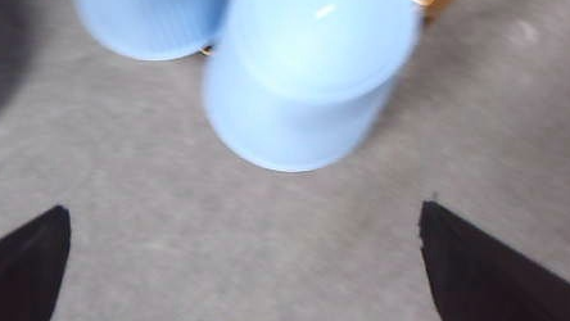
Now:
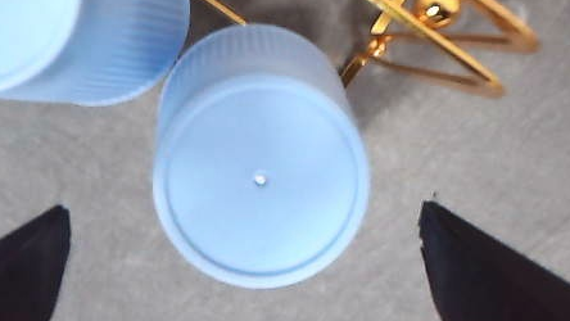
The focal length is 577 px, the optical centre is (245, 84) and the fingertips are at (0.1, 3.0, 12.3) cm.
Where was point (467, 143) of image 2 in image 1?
[484, 147]
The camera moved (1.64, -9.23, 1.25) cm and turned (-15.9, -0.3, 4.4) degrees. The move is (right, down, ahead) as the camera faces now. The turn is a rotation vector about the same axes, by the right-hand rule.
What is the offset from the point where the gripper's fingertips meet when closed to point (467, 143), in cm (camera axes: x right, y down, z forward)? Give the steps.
In image 1: (484, 147)
Lens distortion: small
With the camera's turn undone = (484, 147) rotated by (15.9, 0.3, -4.4) degrees = (489, -33)
Parallax in y = -33 − 143 = -176 px
Pixels from centre = -33 − 84 = -117 px
Depth = (focal length × move down − pixels from centre × move ahead) ÷ parallax = (577 × (-9.23) − (-117) × 1.25) ÷ (-176) = (-5325.71 − (-146.25)) ÷ (-176) = -5179.46 ÷ (-176) = 29.4 cm
Right of the camera = (x − centre x) × depth ÷ focal length = (467 − 245) × 29.4 ÷ 577 = 11.3 cm
Down from the camera = (y − centre y) × depth ÷ focal length = (143 − 84) × 29.4 ÷ 577 = 3.0 cm
Offset = (right, down, depth) − fingertips = (11.3, 3.0, 29.4) − (0.1, 3.0, 12.3) = (11.2, 0.0, 17.1) cm
Between the fingers? no
